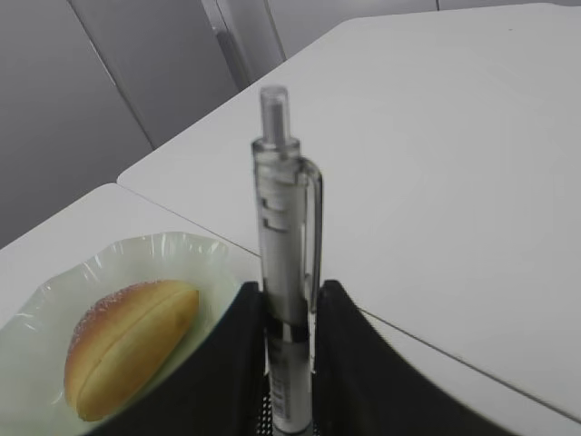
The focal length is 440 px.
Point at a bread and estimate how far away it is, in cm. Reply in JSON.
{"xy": [126, 341], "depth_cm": 32.1}
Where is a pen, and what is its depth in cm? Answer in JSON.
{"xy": [283, 263], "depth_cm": 10.2}
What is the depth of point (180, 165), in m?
0.673
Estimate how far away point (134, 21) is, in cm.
108.2
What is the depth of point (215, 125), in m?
0.759
